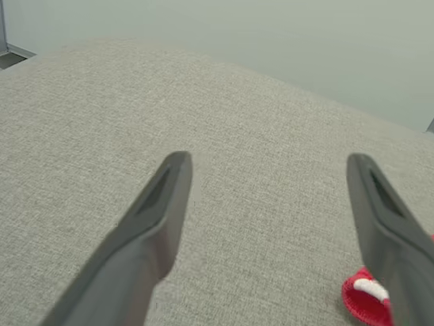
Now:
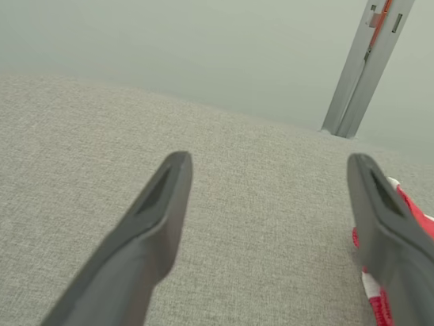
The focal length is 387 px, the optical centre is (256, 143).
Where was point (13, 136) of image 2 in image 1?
[143, 110]
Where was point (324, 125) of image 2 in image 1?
[430, 127]
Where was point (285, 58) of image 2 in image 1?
[402, 50]
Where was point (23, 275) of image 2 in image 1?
hidden
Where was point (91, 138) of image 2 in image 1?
[215, 121]
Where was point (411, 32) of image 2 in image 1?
out of view
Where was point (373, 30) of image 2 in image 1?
out of view
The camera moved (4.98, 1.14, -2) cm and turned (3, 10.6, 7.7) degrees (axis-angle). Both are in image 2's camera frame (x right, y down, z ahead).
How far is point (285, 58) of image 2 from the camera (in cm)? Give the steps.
Match in image 1: (402, 50)
Lens distortion: small
With the camera's turn undone = (402, 50) rotated by (-3, -10.6, -7.7) degrees = (312, 62)
Disparity in x = 312 - 285 = 27 px
Pixels from centre = 312 - 256 = 56 px
Depth = (focal length × move right - pixels from centre × move ahead) / disparity = (387 × 4.98 - 56 × (-2)) / 27 = (1927.26 - (-112)) / 27 = 2039.26 / 27 = 75.5 cm
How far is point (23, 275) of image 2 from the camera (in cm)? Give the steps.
Match in image 1: hidden, so can't triangulate
Depth ≈ 22.0 cm
